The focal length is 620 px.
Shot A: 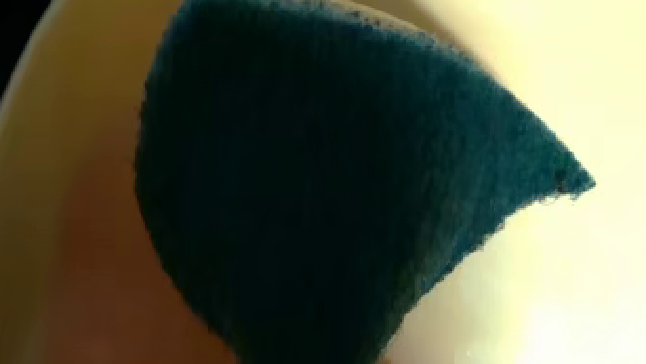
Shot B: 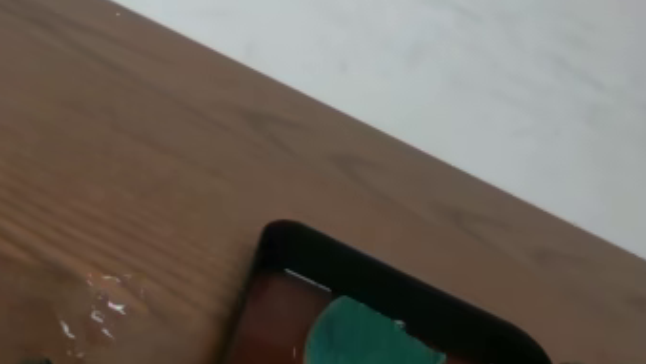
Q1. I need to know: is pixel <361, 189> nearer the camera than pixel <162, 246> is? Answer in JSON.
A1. {"answer": false}

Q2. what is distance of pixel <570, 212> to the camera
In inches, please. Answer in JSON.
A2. {"answer_in": 26.2}

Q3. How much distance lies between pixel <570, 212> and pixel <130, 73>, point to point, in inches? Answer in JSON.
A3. {"answer_in": 18.4}

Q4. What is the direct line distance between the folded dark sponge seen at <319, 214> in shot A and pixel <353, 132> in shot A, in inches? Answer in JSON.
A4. {"answer_in": 0.4}

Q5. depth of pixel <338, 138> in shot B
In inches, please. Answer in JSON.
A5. {"answer_in": 22.3}

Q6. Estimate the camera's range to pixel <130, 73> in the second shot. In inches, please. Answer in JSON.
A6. {"answer_in": 19.4}

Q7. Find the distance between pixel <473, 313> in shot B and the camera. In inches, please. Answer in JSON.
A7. {"answer_in": 14.9}

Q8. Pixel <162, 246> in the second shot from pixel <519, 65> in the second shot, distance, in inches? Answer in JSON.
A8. {"answer_in": 15.0}

